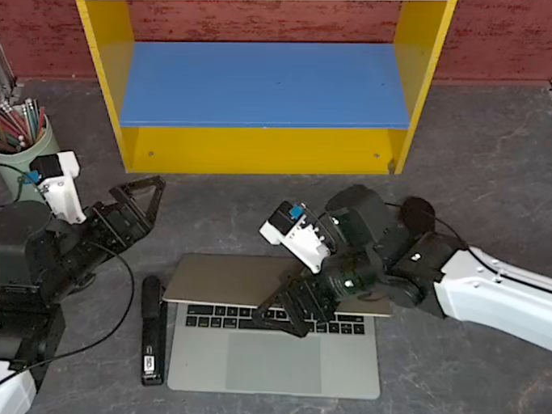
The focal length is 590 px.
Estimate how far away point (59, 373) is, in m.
0.856
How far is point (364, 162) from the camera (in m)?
1.087
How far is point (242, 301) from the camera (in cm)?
77.0
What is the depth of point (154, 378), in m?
0.826
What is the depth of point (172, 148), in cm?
110.6
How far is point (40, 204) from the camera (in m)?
0.601
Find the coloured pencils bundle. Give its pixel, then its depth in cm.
(13, 126), 98.5 cm
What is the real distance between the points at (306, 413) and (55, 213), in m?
0.452
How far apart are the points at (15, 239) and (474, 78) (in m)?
1.015
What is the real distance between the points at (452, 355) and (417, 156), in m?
0.378
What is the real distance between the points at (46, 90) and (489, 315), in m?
0.974
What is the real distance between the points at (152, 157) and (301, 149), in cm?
28.1
